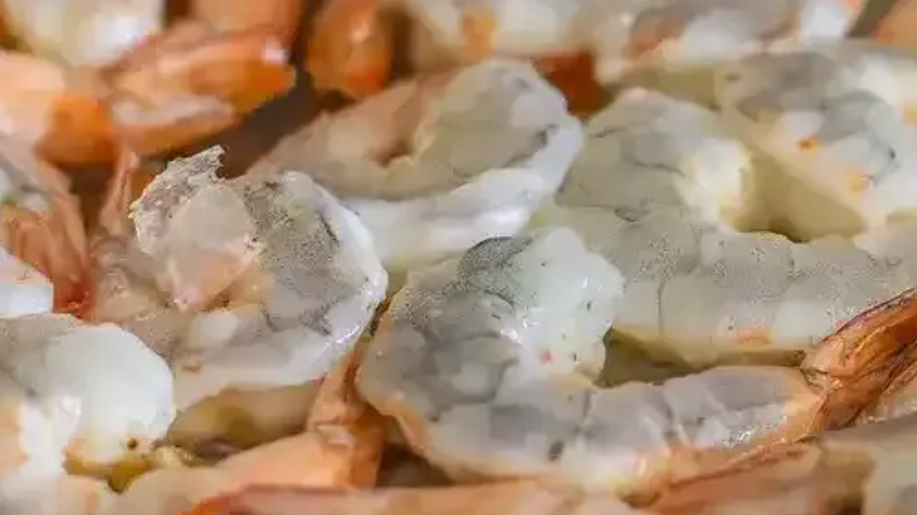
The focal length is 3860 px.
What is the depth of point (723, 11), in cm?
45.0
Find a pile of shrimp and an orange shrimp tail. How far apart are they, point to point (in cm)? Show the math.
Pile of shrimp: pixel (729, 294), depth ≈ 41.2 cm
Orange shrimp tail: pixel (167, 96), depth ≈ 45.1 cm
Gap across the image ≈ 6.9 cm
Depth gap = 45.1 - 41.2 = 3.9 cm
Total distance = √(gap across the image² + depth gap²) = √(6.9² + 3.9²) = 7.9 cm
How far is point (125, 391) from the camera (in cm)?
39.2
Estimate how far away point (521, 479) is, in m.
0.388
